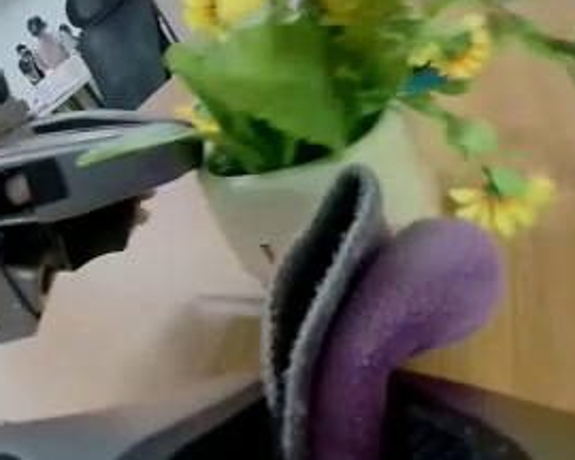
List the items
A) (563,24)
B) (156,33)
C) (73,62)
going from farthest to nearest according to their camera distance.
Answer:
(73,62)
(156,33)
(563,24)

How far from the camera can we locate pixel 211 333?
19.2 centimetres

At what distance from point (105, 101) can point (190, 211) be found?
43.92 inches

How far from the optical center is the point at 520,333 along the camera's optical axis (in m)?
0.116

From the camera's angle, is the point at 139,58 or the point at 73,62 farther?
the point at 73,62

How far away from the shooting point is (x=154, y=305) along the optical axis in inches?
8.99

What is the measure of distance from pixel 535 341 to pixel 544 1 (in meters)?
0.454

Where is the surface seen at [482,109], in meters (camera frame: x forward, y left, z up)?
(0.210, -0.150, 0.093)

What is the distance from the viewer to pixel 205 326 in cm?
19.7

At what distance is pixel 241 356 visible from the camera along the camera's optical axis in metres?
0.174

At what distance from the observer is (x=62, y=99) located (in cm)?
264.9

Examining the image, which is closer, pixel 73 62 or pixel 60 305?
pixel 60 305

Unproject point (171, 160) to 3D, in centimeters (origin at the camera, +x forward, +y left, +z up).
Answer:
(13.6, 5.1, 3.0)

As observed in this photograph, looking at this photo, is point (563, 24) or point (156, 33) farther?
point (156, 33)

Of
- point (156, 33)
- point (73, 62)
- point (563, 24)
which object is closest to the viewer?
point (563, 24)

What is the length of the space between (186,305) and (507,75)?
32.0 centimetres

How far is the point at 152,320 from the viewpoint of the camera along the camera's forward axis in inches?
8.66

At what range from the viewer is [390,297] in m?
0.076

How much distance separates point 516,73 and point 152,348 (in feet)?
1.185

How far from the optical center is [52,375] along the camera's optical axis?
0.740 feet

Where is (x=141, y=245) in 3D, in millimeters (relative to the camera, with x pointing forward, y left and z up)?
(284, 133, -15)

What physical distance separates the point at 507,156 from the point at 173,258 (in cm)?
25.6

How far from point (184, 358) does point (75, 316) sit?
14.3 cm
